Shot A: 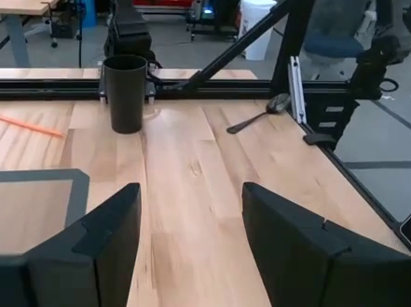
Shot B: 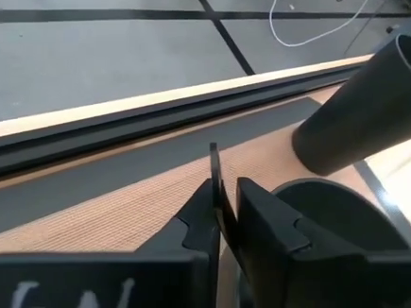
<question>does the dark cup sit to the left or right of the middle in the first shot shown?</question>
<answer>left</answer>
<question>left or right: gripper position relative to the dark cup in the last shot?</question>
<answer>left</answer>
